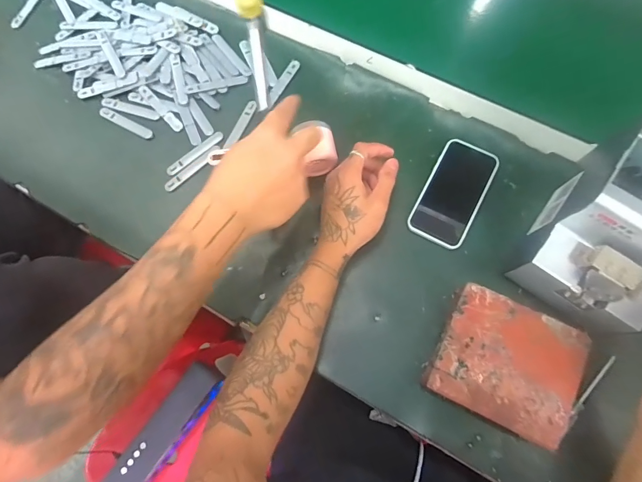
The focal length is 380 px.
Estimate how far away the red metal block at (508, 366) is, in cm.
43.4
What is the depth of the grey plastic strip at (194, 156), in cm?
54.7
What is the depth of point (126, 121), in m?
0.564
